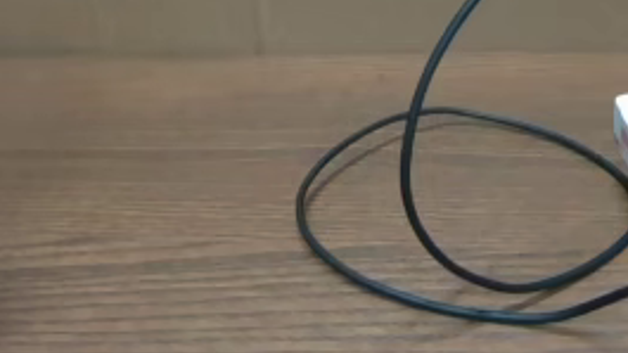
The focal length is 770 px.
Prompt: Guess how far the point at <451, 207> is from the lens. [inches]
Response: 17 in

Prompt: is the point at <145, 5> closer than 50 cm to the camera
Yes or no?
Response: No

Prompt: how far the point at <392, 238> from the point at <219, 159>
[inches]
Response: 6 in

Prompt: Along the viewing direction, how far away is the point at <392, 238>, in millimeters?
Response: 419 mm

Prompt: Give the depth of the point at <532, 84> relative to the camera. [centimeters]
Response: 55 cm

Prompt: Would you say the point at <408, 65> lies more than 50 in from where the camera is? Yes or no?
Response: No

